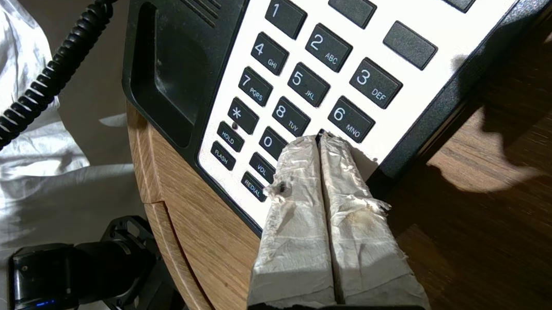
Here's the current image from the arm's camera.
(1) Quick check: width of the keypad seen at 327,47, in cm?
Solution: 1.0 centimeters.
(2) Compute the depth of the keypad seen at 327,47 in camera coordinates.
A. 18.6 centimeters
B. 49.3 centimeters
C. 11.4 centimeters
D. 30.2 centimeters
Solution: C. 11.4 centimeters
